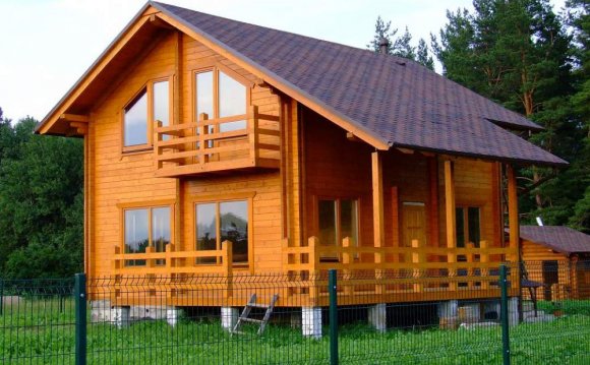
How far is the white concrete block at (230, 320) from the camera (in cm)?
1259.8
